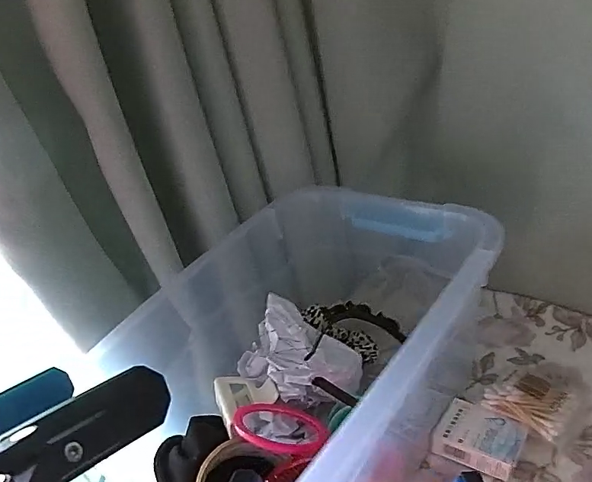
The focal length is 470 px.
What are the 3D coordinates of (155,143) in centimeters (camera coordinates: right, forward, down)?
(-11.4, 36.7, -8.3)

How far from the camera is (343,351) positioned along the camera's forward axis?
362 millimetres

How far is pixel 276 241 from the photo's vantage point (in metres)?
0.445

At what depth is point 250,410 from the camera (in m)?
0.329

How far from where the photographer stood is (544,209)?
0.384 metres

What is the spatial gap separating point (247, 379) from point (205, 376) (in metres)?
0.056

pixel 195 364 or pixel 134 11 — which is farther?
pixel 195 364

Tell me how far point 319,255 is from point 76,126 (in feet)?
0.856

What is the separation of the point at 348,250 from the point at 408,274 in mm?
66

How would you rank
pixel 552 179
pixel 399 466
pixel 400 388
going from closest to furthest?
1. pixel 400 388
2. pixel 399 466
3. pixel 552 179

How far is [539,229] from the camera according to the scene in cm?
39.7

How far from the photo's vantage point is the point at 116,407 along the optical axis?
0.116m

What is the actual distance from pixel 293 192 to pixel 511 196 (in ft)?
0.669

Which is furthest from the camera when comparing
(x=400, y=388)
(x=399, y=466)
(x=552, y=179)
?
(x=552, y=179)

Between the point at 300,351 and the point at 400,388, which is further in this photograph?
the point at 300,351

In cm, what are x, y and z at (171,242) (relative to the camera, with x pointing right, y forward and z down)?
(-10.4, 38.5, -0.1)

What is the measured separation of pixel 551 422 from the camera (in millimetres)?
294

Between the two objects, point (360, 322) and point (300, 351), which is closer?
point (300, 351)

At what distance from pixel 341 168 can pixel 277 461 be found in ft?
0.999

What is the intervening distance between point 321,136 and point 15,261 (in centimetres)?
30.3

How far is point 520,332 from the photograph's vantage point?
411 mm

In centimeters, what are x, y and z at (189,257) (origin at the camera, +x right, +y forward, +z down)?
(-9.7, 41.9, 1.3)

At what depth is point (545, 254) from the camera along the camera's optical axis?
40.5 cm
